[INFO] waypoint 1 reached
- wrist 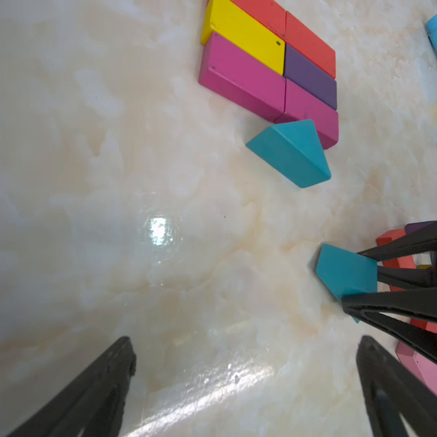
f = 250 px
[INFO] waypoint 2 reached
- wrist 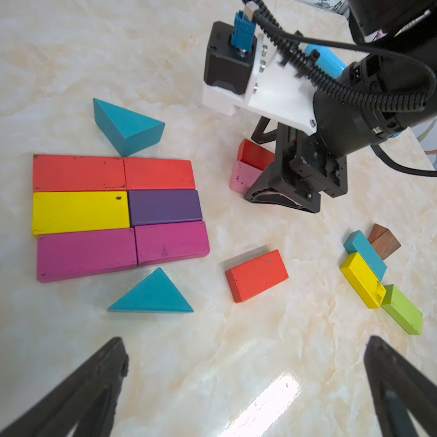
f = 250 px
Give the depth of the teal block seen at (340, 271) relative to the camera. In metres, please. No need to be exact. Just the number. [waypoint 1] 0.17
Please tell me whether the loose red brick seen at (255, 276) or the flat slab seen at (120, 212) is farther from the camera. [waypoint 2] loose red brick
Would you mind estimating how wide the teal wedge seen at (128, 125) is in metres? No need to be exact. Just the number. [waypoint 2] 0.03
